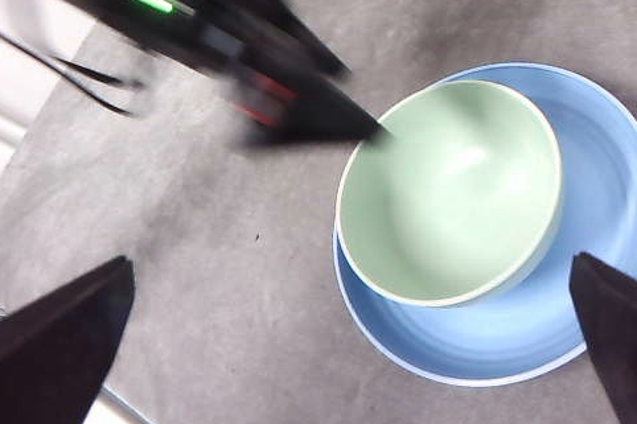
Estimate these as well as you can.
Input: Should you shift left or right to be lined up with the plate at (612, 213)?
Output: right
Input: Is the bowl at (453, 192) beyond where the jaws end up after a 0.5 m advance along their pointing direction?
Output: no
Input: What's the approach distance from the fingertips to the plate at (612, 213)?
Output: 0.186 m
